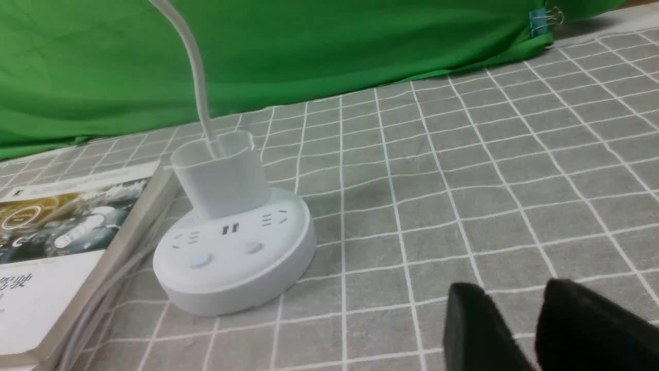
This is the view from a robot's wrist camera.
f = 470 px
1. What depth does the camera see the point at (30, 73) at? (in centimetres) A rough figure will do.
69 cm
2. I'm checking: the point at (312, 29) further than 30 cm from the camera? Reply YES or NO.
YES
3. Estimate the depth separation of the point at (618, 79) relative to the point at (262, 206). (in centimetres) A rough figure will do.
11 cm
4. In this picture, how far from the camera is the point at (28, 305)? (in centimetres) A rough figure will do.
35 cm
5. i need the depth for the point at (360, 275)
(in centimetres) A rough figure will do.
36 cm
